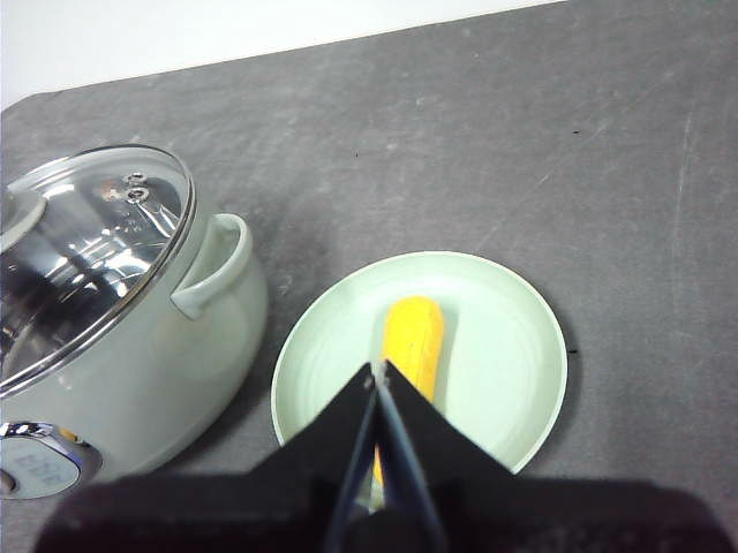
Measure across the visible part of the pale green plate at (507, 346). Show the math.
True size ≈ 19.9 cm
Edges: (287, 338), (568, 371)
Size in pixels = √((568 - 287)² + (371 - 338)²) = 283 px
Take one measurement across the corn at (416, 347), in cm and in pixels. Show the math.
True size ≈ 3.8 cm
Edges: (384, 343), (439, 350)
Size in pixels = √((439 - 384)² + (350 - 343)²) = 55 px
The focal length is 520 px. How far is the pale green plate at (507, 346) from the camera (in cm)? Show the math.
Depth = focal length · true size / size in pixels = 520 · 19.9 / 283 = 36.6 cm
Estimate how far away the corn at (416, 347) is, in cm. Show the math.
Depth = focal length · true size / size in pixels = 520 · 3.8 / 55 = 35.9 cm
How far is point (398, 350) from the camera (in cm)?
33.9
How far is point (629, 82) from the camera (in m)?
0.520
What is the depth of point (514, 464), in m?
0.292
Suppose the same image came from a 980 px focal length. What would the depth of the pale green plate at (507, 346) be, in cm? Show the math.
Depth = focal length · true size / size in pixels = 980 · 19.9 / 283 = 68.9 cm
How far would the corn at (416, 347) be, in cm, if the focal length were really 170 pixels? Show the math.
Depth = focal length · true size / size in pixels = 170 · 3.8 / 55 = 11.7 cm
